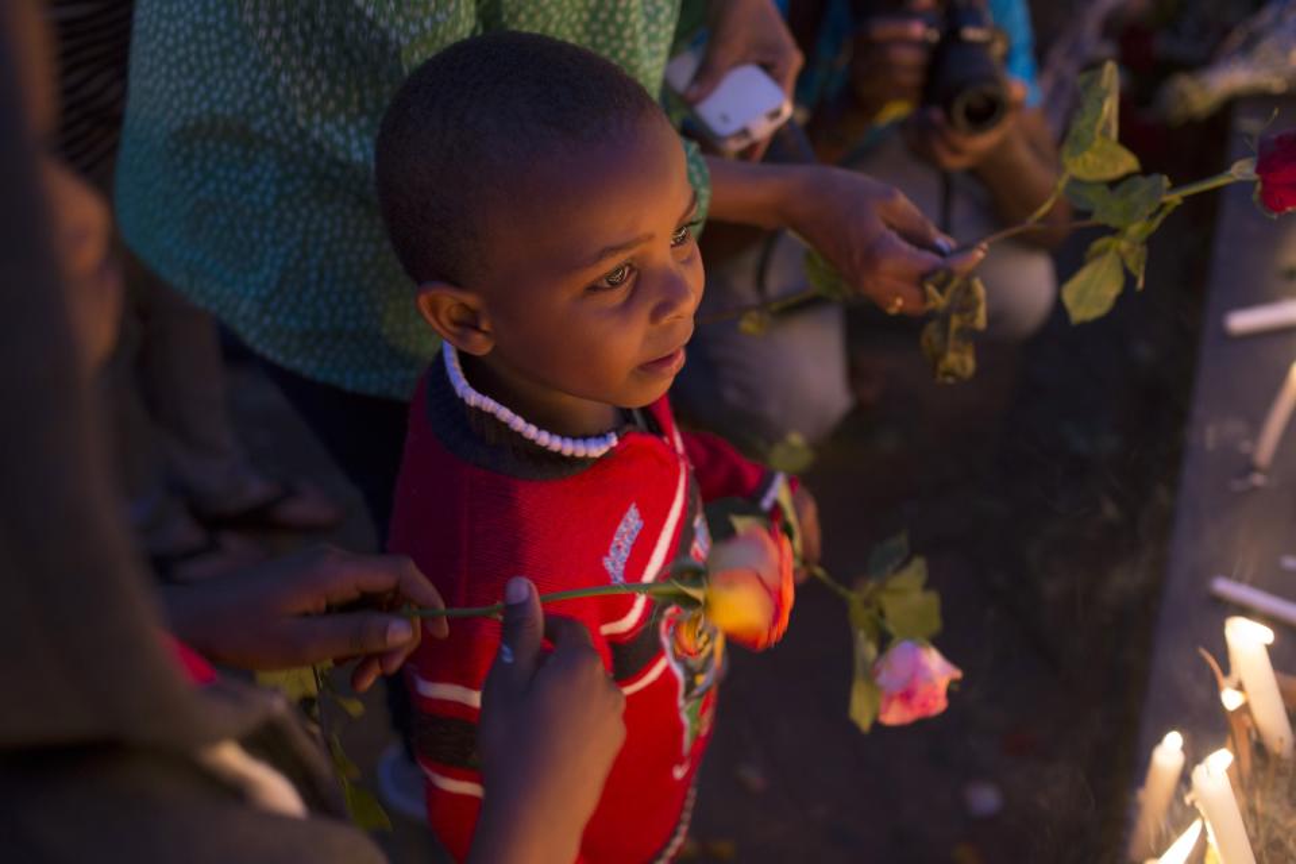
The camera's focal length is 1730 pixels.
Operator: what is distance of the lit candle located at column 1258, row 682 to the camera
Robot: Roughly 111.1 centimetres.
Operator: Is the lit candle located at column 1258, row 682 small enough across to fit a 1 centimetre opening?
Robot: No.
